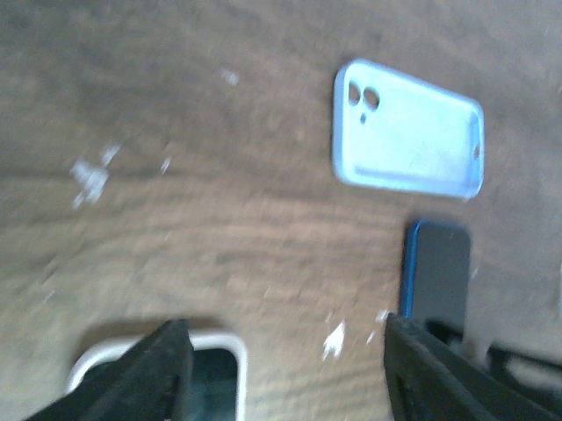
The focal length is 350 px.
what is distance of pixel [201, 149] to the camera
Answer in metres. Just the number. 0.173
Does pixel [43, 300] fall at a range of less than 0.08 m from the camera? no
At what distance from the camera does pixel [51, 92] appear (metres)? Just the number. 0.141
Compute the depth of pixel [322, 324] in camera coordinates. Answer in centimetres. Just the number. 21.1
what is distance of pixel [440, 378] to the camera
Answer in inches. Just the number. 2.4
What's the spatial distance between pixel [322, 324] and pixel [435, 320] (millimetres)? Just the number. 101
